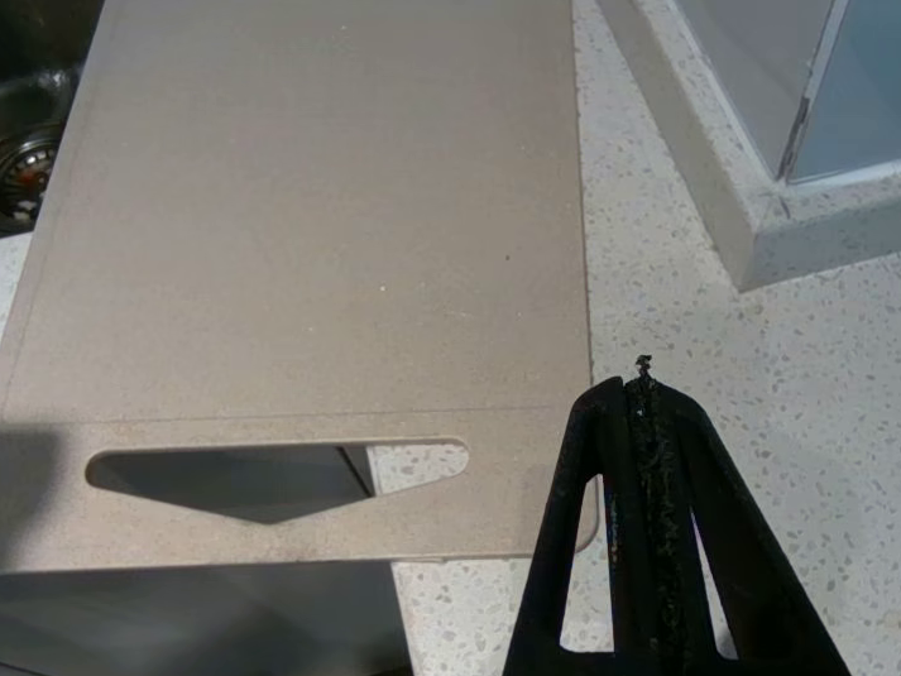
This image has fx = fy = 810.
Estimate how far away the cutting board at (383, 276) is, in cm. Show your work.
Actual span ≈ 26.3 cm
Edge pixels: (22, 276), (585, 276)
Apparent span = 585 - 22 = 563 px
Depth = focal length × actual span / apparent span = 810 × 26.3 / 563 = 37.8 cm
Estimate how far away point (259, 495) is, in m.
0.348
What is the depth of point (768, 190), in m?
0.338
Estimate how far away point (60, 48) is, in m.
0.679
